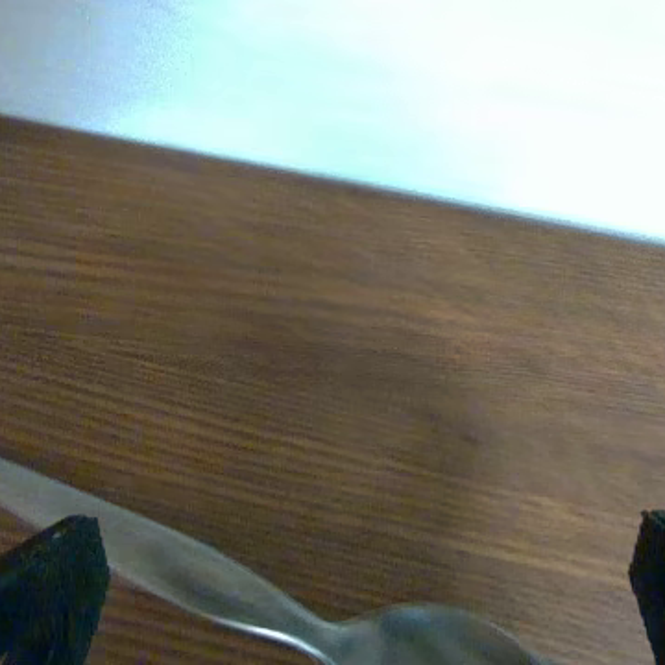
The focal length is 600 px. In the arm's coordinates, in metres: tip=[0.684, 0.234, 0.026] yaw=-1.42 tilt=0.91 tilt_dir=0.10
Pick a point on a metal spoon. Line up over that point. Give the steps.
Metal spoon: at (411, 634)
Spot straight below the gripper: (357, 562)
Gap right in the picture: about 0.010 m
Gap up in the picture: about -0.013 m
Picture right, in the arm's axes = (cos(yaw), sin(yaw)) = (cos(-1.42), sin(-1.42)) = (0.150, -0.989)
Picture up, in the arm's axes = (-sin(yaw), cos(yaw)) = (0.989, 0.150)
Move = gap right * picture right + gap up * picture up = 0.010 * (0.150, -0.989) + (-0.013) * (0.989, 0.150) = (-0.011, -0.012) m
Target = tip + move = (0.684, 0.234) + (-0.011, -0.012) = (0.673, 0.222) m
Length of the move = sqrt((-0.011)^2 + (-0.012)^2) = 0.016 m
Lined up already (within 0.02 m)? 0.016 < 0.02, so yes
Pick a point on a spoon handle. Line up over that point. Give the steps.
Spoon handle: at (159, 556)
Spot straight below the gripper: (357, 562)
Gap right in the picture: about -0.039 m
Gap up in the picture: about 0.000 m
Picture right, in the arm's axes = (cos(yaw), sin(yaw)) = (cos(-1.42), sin(-1.42)) = (0.150, -0.989)
Picture up, in the arm's axes = (-sin(yaw), cos(yaw)) = (0.989, 0.150)
Move = gap right * picture right + gap up * picture up = -0.039 * (0.150, -0.989) + 0.000 * (0.989, 0.150) = (-0.006, 0.039) m
Target = tip + move = (0.684, 0.234) + (-0.006, 0.039) = (0.678, 0.273) m
Length of the move = sqrt((-0.006)^2 + 0.039^2) = 0.039 m
Lined up already (within 0.02 m)? 0.039 >= 0.02, so no
